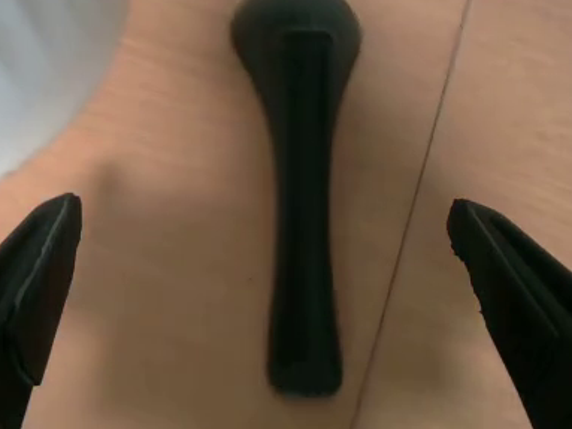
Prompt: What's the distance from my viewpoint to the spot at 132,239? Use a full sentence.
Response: From where the picture was taken, the spot at 132,239 is about 6 in away.

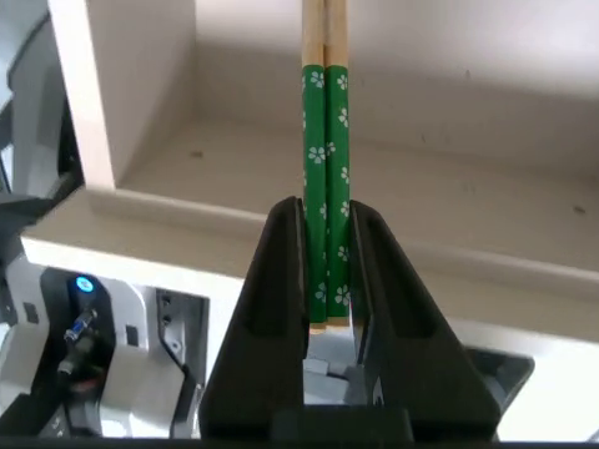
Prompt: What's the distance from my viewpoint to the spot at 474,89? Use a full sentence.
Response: From where the picture was taken, the spot at 474,89 is about 12 in away.

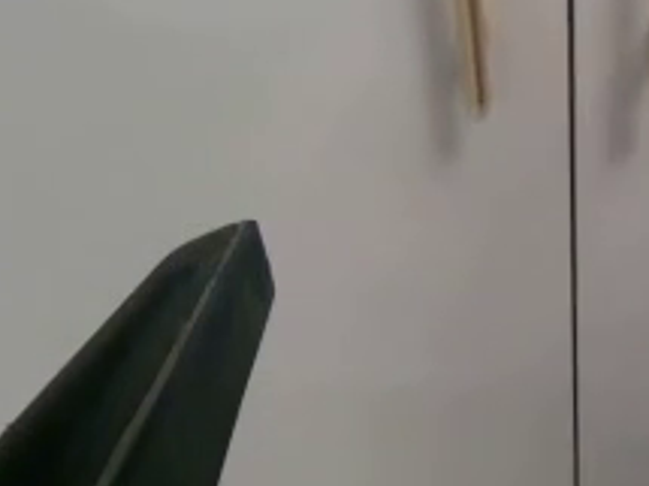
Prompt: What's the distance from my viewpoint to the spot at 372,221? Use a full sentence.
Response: From where the picture was taken, the spot at 372,221 is about 19 in away.

